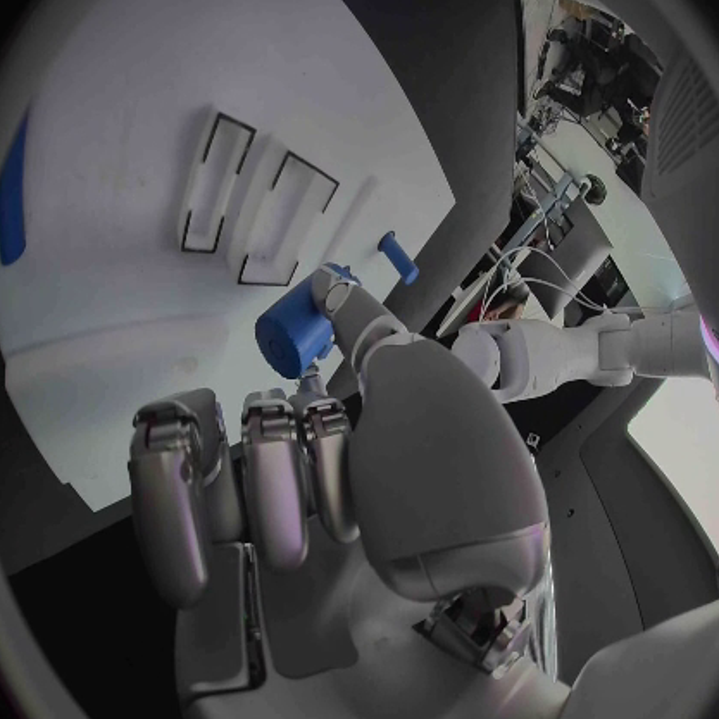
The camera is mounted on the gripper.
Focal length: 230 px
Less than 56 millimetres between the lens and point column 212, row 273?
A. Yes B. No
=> B
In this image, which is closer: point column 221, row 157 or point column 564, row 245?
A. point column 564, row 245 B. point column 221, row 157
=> B
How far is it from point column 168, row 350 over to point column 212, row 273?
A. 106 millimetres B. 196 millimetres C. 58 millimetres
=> C
